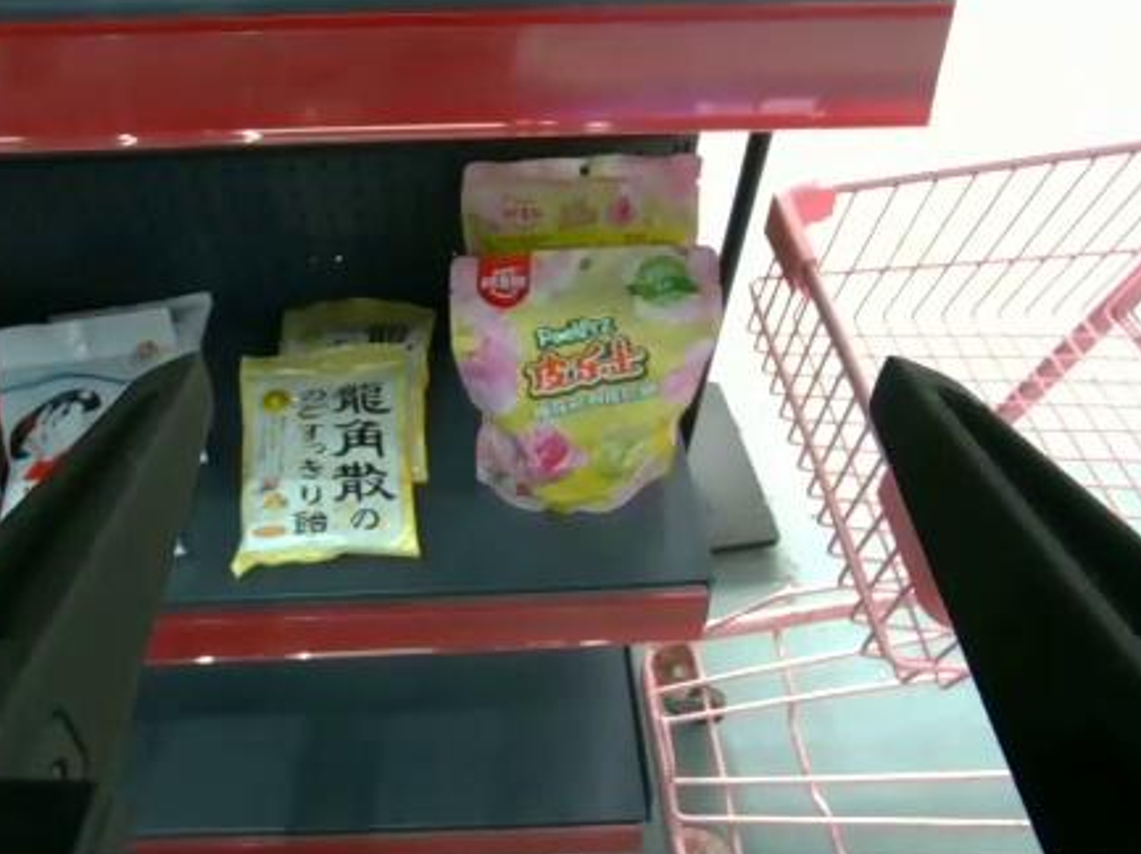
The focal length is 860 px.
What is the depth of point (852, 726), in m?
1.133
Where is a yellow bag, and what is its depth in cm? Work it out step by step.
Location: (325, 467)
Edges: (242, 464), (406, 454)
Size in pixels = √((406 - 242)² + (464 - 454)²) = 164 px
True size ≈ 12.1 cm
Distance = focal length · true size / size in pixels = 860 · 12.1 / 164 = 63.5 cm
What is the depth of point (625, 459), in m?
0.616
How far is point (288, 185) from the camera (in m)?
0.682
